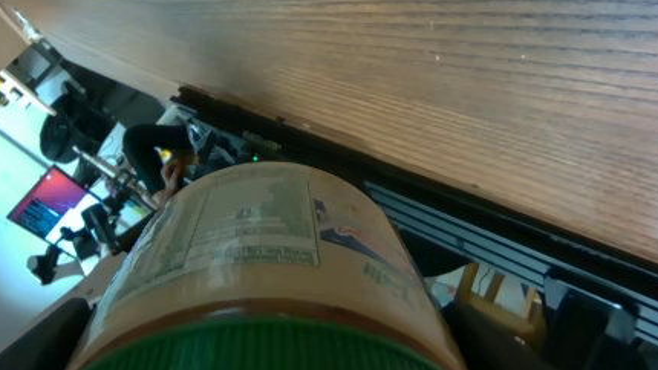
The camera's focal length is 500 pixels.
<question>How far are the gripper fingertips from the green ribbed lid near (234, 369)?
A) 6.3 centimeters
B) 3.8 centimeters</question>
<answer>B</answer>
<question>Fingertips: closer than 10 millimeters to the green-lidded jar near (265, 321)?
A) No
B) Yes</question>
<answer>A</answer>
